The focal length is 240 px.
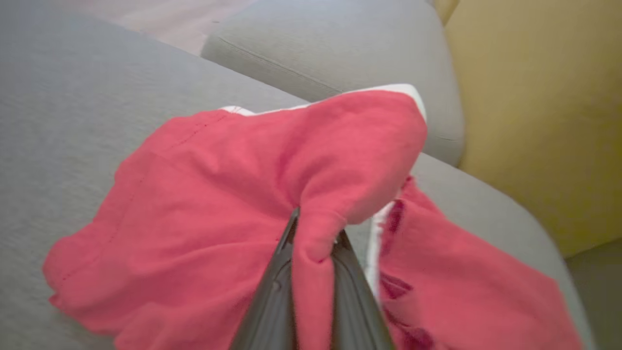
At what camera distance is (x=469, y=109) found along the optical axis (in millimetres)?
538

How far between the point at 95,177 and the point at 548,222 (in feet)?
2.127

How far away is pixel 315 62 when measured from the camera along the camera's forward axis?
17.51 inches

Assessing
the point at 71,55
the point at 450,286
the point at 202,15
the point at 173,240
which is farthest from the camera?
the point at 202,15

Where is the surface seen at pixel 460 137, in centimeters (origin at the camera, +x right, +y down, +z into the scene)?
(30.8, -11.8, 48.9)

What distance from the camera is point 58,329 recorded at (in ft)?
0.386

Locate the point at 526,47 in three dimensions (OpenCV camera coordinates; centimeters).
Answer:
(41.4, -28.4, 44.0)

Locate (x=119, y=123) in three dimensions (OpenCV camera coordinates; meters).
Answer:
(-0.166, -0.061, 0.202)

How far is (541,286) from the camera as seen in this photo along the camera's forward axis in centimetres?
21.6

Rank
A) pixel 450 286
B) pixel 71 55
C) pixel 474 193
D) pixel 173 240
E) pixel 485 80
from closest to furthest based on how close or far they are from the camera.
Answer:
pixel 173 240, pixel 450 286, pixel 71 55, pixel 474 193, pixel 485 80

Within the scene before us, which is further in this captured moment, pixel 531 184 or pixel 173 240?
pixel 531 184

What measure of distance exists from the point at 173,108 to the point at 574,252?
73.3cm

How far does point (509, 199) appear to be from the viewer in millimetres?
356

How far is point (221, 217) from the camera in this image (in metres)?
0.124

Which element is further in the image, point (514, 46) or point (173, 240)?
point (514, 46)

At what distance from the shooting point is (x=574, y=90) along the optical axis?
315 millimetres

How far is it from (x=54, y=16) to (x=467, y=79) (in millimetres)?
817

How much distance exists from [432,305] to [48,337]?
0.233 m

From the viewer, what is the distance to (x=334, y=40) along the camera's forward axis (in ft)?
1.647

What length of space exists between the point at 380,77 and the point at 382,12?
472 mm

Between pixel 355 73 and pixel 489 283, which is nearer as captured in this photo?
pixel 489 283

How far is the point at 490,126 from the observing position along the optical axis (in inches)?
17.61

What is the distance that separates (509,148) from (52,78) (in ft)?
2.007
